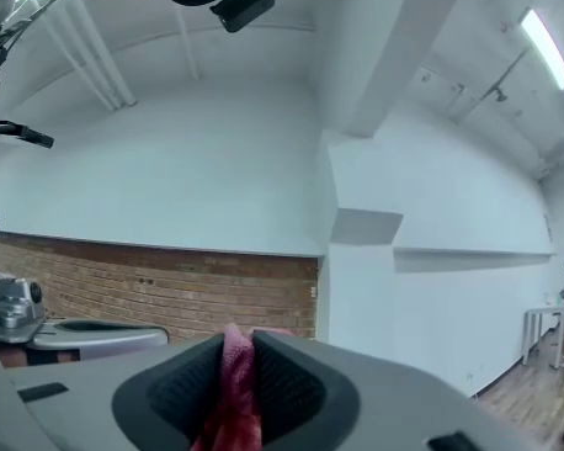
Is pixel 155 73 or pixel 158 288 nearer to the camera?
pixel 158 288

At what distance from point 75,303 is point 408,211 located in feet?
8.094

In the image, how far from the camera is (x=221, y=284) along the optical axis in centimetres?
102.2

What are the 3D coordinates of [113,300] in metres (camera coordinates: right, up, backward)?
(-1.087, -0.493, -0.852)

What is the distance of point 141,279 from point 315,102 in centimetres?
189.0

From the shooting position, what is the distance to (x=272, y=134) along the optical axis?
126.1 centimetres

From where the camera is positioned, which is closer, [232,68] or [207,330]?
[207,330]

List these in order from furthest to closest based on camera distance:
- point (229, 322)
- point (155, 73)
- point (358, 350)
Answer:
1. point (155, 73)
2. point (229, 322)
3. point (358, 350)

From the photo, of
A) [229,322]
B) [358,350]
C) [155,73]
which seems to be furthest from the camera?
[155,73]

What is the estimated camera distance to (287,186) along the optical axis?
44.84 inches

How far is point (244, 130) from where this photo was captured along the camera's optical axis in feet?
4.083

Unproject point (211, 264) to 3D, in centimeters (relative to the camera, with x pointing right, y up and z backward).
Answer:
(-42.3, -23.5, -104.7)

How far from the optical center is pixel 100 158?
39.98 inches

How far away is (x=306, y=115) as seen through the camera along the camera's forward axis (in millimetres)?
1371

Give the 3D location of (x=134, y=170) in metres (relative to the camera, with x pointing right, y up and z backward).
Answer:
(-1.011, 0.410, -1.027)

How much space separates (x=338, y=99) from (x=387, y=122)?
2.208 ft

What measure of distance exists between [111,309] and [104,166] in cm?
108.8

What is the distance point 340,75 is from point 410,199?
3.051 ft

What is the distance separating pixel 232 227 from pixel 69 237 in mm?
1233

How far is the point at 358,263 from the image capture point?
0.996 m

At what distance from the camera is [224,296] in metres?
1.004

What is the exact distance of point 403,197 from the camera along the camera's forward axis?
4.037 ft

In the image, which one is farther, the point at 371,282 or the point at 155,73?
the point at 155,73
